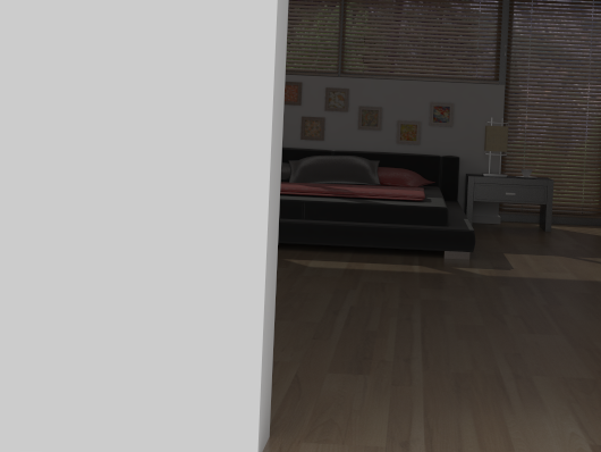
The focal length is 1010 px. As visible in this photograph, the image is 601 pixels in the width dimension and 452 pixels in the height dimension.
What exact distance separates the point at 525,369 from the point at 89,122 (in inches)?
70.6

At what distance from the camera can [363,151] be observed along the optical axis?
852 centimetres

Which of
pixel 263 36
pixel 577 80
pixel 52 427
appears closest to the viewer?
pixel 263 36

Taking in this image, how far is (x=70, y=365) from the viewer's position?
8.24ft

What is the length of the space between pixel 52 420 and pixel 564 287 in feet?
11.1

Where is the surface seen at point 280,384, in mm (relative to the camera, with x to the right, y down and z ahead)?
(-58, 490, 3196)

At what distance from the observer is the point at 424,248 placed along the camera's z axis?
6.24 metres

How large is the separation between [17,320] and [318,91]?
635 cm

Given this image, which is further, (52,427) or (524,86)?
(524,86)

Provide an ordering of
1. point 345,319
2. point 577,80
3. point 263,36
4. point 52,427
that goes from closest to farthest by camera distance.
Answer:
point 263,36 → point 52,427 → point 345,319 → point 577,80

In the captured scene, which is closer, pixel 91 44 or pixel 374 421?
pixel 91 44

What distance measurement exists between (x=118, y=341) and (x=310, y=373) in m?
0.99

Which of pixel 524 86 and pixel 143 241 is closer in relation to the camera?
pixel 143 241

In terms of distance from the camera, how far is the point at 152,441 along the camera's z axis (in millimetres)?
2506

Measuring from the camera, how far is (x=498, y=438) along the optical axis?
2695 mm

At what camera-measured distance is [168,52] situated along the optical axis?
2408 mm

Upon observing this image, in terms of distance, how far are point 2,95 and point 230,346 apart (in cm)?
81

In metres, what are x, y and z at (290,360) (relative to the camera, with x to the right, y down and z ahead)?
(-0.03, 0.46, 3.51)

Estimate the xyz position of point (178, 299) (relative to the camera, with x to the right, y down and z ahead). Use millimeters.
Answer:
(-288, 173, 2465)

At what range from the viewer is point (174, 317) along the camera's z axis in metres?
2.47

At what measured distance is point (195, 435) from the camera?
2.49 metres

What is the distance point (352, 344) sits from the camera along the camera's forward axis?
3777 millimetres

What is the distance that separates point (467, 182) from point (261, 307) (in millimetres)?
5963
